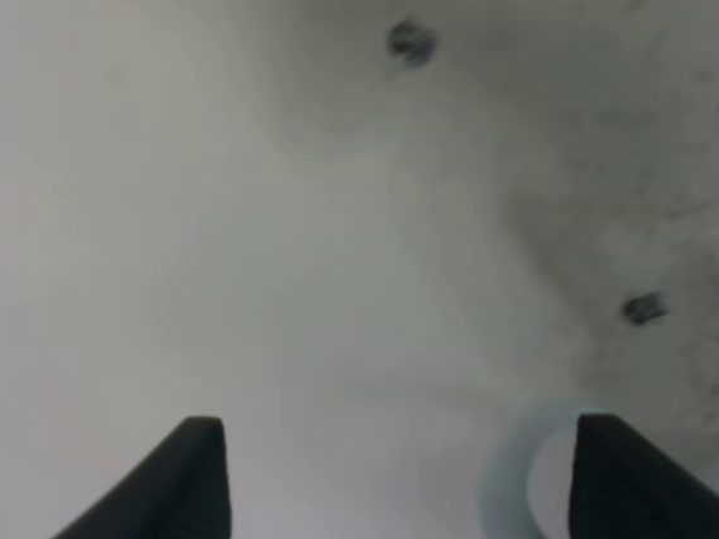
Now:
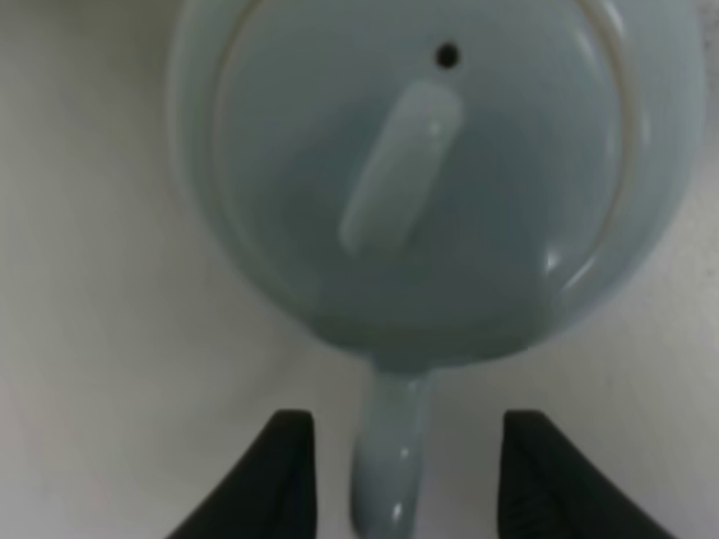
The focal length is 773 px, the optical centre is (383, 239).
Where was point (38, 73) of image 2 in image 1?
[356, 526]
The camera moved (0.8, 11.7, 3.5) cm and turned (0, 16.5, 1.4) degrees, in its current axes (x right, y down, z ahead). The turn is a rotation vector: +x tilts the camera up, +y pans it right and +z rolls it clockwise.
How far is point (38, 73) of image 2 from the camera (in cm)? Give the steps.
Same point in image 1: (356, 526)
Lens distortion: small
Corrected for the turn = (356, 526) rotated by (0, -16.5, -1.4) degrees = (132, 544)
Disparity in y = 544 − 73 = 471 px
Pixels from centre = 544 − 239 = 305 px
Depth = (focal length × move down − pixels from centre × move ahead) ÷ disparity = (773 × 11.7 − 305 × 3.5) ÷ 471 = (9044.1 − 1067.5) ÷ 471 = 7976.6 ÷ 471 = 16.9 cm
